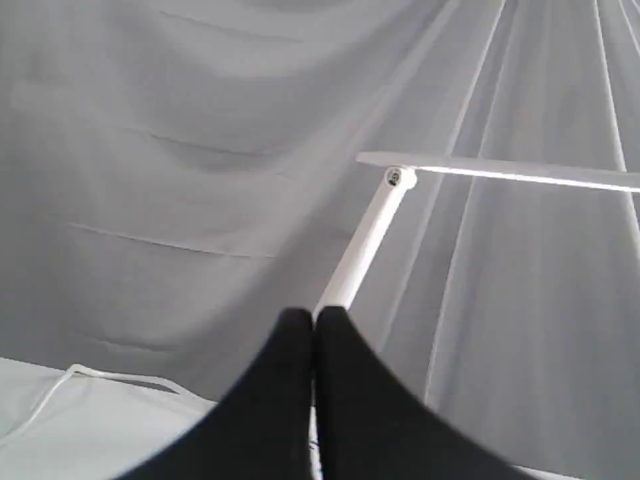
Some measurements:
What side-to-side motion aligns the claw with the lamp at [367, 233]?
=> 2.3 inches to the right
How far is the lamp at [367, 233] from where the picture was taken?
=> about 22.2 inches
